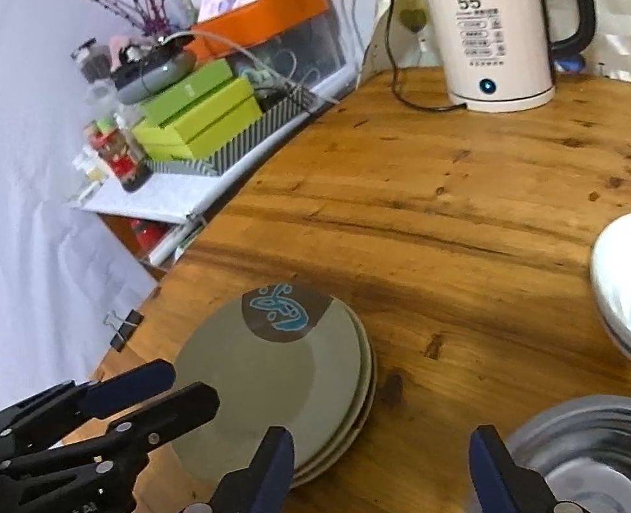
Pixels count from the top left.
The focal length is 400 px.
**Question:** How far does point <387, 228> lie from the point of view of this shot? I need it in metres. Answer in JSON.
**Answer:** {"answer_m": 0.347}

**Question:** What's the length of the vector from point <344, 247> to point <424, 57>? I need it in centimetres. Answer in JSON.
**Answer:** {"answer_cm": 51.1}

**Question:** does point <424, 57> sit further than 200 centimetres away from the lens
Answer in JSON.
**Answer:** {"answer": false}

